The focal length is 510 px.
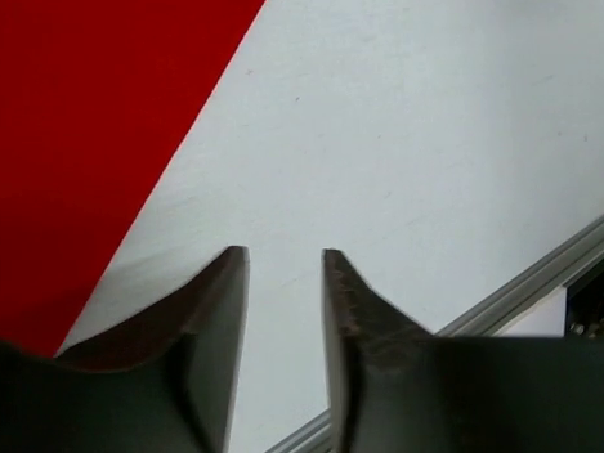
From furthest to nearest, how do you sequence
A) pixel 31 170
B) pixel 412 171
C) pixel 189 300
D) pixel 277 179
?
pixel 412 171 > pixel 277 179 > pixel 31 170 > pixel 189 300

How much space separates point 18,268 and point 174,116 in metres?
0.083

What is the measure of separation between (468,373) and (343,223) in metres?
0.250

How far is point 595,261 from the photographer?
1.657 ft

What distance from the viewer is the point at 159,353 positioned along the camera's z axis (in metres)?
0.072

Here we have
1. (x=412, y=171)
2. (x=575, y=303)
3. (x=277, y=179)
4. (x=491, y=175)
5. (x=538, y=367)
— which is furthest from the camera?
(x=575, y=303)

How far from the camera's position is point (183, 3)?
197mm

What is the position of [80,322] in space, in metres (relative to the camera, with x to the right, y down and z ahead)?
(-0.089, 0.038, 0.203)

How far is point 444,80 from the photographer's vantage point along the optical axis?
1.016 feet

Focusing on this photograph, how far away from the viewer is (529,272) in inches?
17.23

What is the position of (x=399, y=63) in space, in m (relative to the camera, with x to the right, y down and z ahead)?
(0.055, -0.092, 0.282)

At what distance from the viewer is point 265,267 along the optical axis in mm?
256

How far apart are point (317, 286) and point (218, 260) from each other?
0.511 feet

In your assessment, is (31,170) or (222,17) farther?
(222,17)

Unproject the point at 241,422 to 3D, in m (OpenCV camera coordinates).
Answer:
(-0.032, 0.103, 0.269)

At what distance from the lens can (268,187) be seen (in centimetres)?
24.6

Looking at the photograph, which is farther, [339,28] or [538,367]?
[339,28]

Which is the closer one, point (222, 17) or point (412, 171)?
point (222, 17)

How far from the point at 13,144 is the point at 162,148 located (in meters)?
0.055

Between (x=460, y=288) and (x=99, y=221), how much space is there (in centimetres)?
26.7

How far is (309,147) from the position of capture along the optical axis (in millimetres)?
255

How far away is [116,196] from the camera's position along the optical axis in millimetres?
200

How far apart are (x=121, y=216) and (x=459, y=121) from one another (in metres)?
0.225
